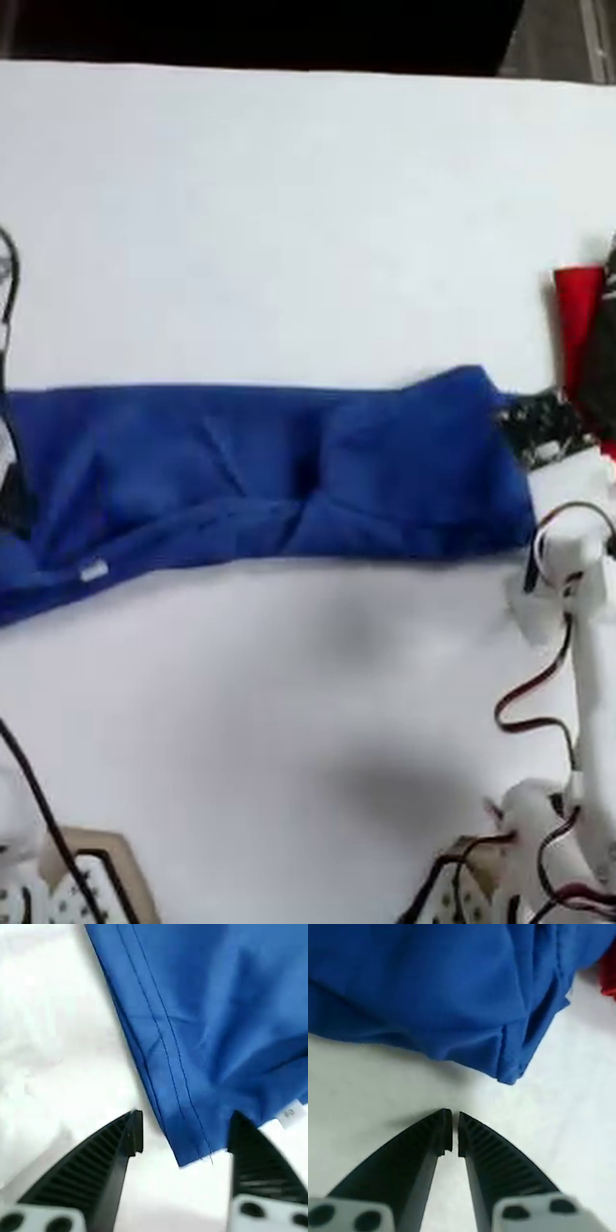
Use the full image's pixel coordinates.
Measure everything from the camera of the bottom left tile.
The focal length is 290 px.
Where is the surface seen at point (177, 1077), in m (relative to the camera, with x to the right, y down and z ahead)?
(0.013, 0.000, 0.158)

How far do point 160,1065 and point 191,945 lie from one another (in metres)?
0.060

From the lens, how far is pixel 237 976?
0.143 meters

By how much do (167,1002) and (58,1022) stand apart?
0.057m

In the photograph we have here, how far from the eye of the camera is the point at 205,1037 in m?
0.151

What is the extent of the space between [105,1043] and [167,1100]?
4.6cm

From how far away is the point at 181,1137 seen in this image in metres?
0.170

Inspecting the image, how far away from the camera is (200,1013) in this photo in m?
0.148

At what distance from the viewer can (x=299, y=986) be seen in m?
0.143

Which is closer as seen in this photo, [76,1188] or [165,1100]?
[76,1188]

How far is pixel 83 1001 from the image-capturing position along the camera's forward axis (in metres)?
0.147

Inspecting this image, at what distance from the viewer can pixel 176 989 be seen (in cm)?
14.4

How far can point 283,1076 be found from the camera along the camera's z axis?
0.513 feet

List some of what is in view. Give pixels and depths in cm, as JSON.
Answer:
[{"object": "white shirt", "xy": [10, 1071], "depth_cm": 16.0}]

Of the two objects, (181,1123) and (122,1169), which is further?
(181,1123)

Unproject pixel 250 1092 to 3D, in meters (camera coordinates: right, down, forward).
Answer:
(0.054, 0.008, 0.163)

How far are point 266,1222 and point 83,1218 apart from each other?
45mm
